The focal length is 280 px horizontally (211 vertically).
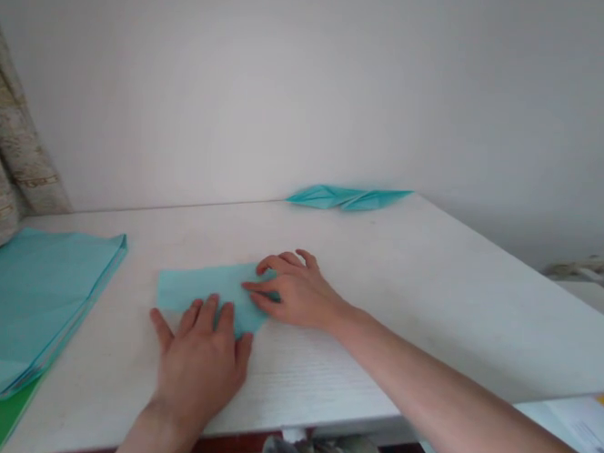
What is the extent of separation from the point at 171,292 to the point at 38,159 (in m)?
0.38

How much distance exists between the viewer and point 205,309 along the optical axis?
0.38 meters

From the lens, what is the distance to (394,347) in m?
0.36

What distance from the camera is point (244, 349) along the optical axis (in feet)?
1.18

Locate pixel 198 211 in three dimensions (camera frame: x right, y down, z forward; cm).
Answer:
(-21.8, -3.8, 58.2)

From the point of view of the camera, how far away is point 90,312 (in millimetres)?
365

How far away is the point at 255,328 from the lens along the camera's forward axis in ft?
1.32

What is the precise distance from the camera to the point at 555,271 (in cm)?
135.7

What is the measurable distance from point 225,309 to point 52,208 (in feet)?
1.51

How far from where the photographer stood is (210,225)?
54.6cm

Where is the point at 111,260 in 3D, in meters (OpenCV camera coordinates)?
(-0.308, 0.080, 0.427)

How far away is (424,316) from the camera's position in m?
0.45

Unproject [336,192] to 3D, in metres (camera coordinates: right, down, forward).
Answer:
(0.073, -0.102, 0.670)

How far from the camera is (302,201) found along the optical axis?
2.158 feet
